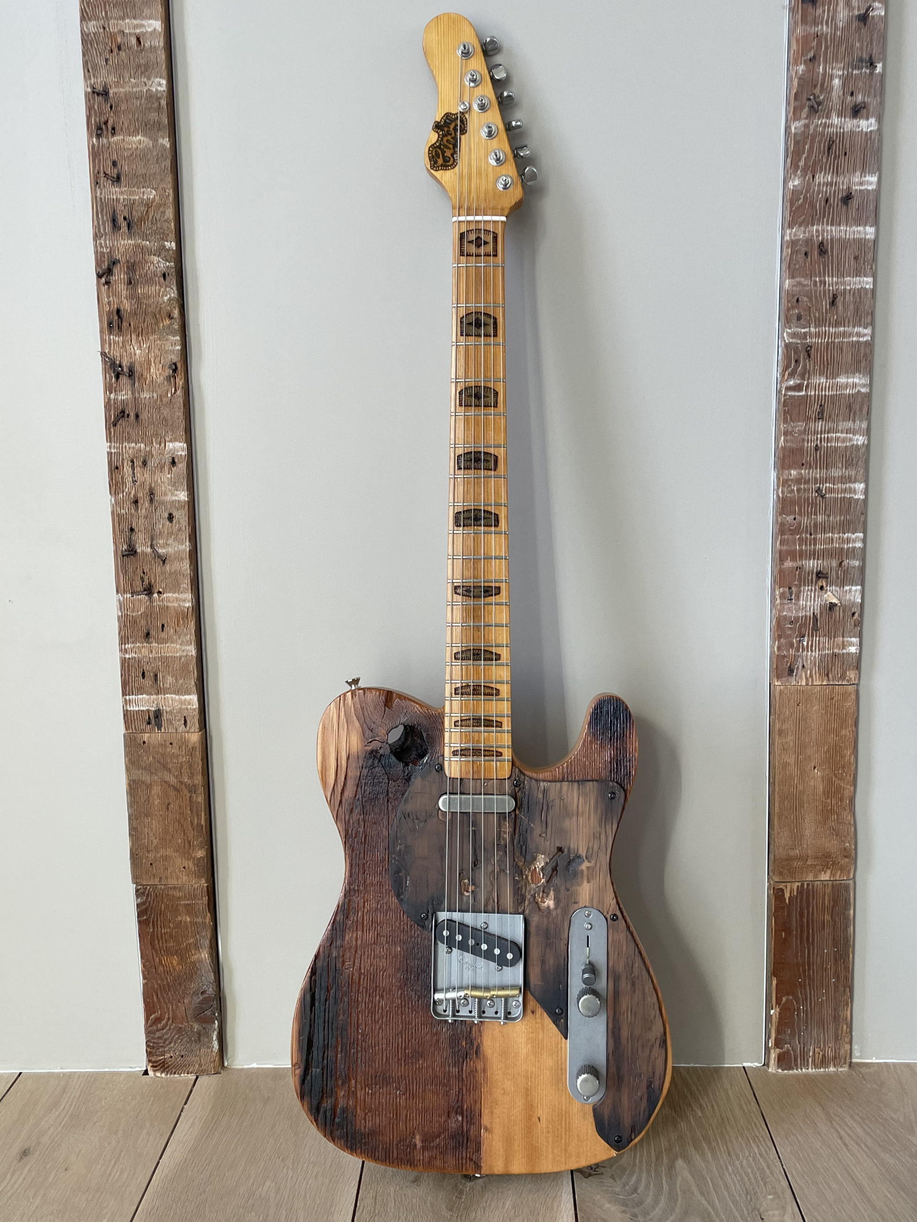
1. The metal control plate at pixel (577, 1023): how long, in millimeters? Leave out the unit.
162
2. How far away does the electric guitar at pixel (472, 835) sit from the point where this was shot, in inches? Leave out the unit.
36.2
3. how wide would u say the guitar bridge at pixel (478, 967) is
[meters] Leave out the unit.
0.074
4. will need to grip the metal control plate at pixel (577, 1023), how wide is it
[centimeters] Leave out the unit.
3.2
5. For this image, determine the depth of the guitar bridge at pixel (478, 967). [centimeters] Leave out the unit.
91.6
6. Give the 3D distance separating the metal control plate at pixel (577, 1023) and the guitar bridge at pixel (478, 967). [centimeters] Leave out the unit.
9.4
